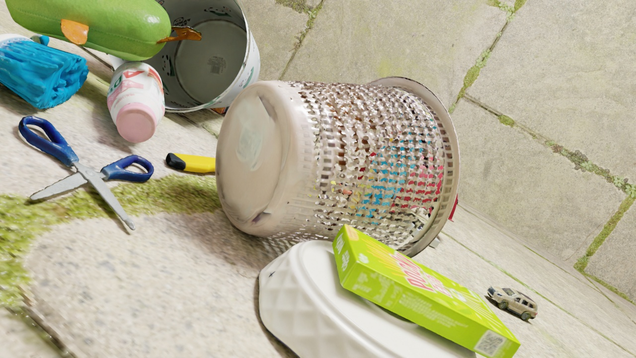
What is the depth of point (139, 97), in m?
0.530
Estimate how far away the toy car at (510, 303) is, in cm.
76.4
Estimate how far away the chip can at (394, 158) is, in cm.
78.2
